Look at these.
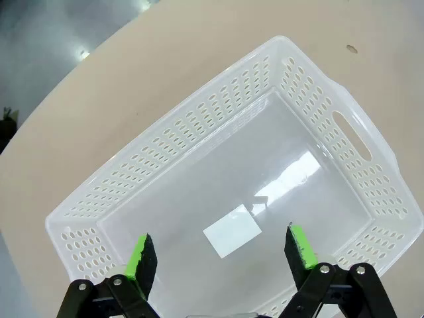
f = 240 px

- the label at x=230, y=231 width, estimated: 0.04 m
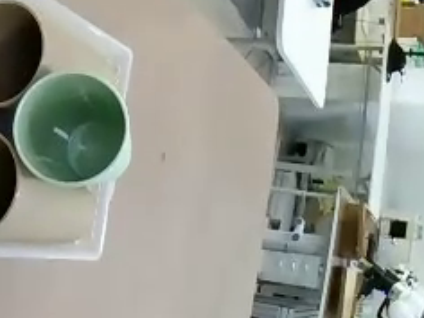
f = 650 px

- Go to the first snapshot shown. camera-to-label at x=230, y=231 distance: 0.24 m
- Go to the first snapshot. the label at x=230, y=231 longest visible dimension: 0.05 m
